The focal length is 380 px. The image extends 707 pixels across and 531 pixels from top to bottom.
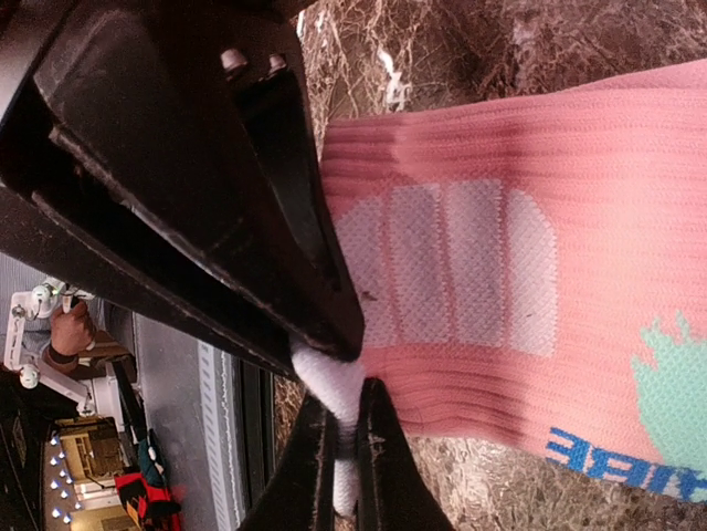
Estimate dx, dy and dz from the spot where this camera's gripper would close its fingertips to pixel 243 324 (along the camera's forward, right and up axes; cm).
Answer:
(-1.3, -1.9, 1.9)

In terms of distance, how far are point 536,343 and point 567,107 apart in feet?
0.18

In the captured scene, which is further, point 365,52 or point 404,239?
point 365,52

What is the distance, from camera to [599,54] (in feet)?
0.24

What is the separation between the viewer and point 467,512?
0.358ft

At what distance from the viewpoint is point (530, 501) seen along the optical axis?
9.1cm

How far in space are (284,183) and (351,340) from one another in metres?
0.04

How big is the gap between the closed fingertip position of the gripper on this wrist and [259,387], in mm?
161

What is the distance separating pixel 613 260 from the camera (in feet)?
0.21

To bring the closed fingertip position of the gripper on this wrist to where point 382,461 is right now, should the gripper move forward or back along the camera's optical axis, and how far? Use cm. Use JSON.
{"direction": "back", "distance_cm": 2.9}

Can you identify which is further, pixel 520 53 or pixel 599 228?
pixel 520 53

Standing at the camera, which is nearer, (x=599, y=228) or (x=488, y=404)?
(x=599, y=228)

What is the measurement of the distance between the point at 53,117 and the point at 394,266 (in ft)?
0.25

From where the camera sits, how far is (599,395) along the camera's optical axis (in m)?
0.07

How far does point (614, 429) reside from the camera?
6.2 centimetres

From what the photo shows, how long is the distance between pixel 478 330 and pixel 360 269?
0.03 m

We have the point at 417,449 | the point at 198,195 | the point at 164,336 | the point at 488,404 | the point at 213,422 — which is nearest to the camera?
the point at 198,195

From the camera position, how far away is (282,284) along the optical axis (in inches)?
2.38

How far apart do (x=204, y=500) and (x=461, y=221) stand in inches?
16.39

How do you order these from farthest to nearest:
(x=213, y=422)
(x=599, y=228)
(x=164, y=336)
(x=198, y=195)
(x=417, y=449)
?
(x=164, y=336) > (x=213, y=422) > (x=417, y=449) > (x=599, y=228) > (x=198, y=195)

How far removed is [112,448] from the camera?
4.23 meters

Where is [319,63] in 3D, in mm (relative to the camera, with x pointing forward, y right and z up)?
(168, -11, 99)

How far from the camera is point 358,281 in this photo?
9.4 centimetres

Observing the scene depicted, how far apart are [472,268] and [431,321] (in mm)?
16

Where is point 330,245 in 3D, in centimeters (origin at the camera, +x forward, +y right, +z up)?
(8.2, -0.3, 0.5)

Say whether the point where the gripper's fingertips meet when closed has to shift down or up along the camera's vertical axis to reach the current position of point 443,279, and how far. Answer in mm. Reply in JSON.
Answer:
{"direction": "up", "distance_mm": 27}

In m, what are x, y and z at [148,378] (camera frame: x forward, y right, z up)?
(0.527, -0.306, -0.177)
